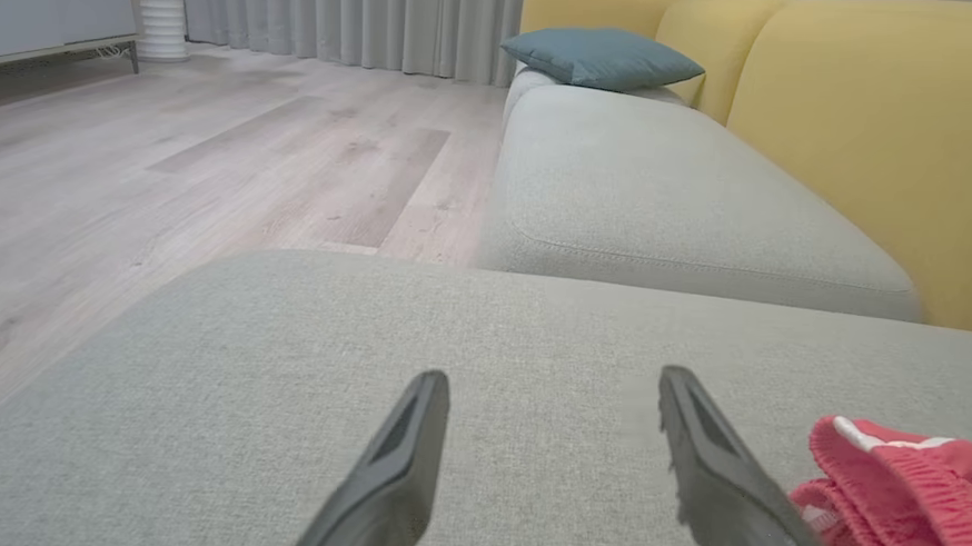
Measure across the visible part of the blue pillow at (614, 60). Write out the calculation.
True size ≈ 53.4 cm
Edges: (518, 60), (691, 60)
Size in the image = 691 − 518 = 173 px
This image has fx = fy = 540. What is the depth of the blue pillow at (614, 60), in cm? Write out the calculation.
Distance from the camera = focal length × true size / size in the image = 540 × 53.4 / 173 = 166.7 cm
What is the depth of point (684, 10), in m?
2.152
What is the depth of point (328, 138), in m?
1.955
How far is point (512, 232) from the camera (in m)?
0.645
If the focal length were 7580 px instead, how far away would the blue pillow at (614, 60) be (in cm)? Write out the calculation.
Distance from the camera = focal length × true size / size in the image = 7580 × 53.4 / 173 = 2339.7 cm
